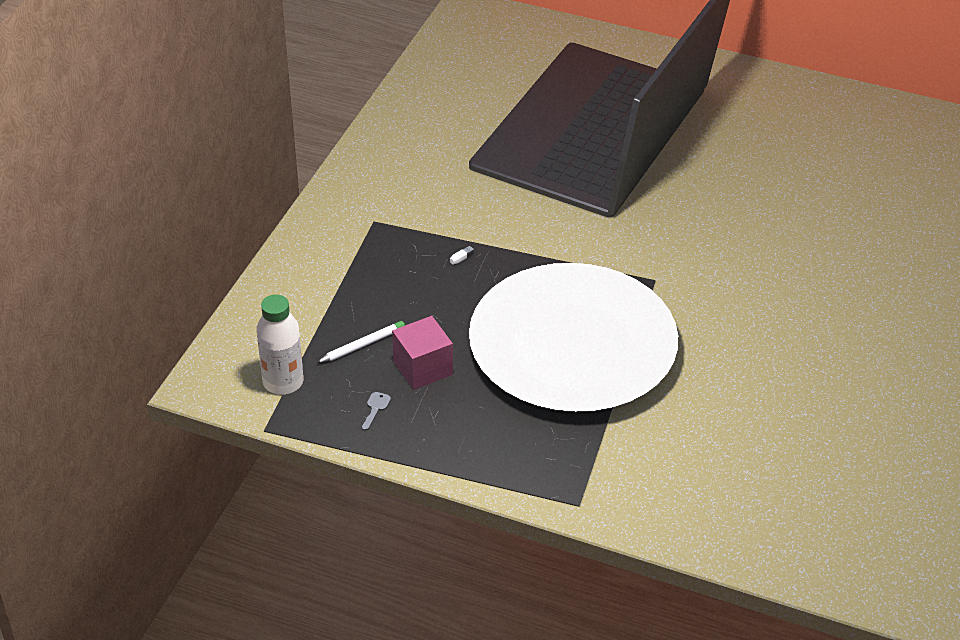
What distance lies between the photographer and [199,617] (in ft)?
9.46

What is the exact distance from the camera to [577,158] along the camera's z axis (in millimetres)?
2235

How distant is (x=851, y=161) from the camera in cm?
225.5

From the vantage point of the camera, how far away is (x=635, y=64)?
238.2 cm

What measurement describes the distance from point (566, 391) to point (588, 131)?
0.46 metres

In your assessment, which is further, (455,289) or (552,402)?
(455,289)

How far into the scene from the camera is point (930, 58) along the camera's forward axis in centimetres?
231.3

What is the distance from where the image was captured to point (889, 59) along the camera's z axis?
233.8 cm

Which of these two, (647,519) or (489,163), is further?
(489,163)

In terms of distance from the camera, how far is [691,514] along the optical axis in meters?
1.84

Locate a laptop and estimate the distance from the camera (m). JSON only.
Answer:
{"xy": [592, 115], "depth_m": 2.301}

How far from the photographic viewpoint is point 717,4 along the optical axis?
2189mm

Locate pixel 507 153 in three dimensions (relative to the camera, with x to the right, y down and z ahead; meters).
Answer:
(0.036, -0.215, 2.243)

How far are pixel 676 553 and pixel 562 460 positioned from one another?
0.17 meters

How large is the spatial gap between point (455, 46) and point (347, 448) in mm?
755

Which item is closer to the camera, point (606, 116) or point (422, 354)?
point (422, 354)

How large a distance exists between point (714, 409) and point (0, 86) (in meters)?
0.91

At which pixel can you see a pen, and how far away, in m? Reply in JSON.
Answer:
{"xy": [361, 343], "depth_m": 1.998}

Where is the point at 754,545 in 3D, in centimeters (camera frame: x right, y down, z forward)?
(28.6, 23.5, 180.8)
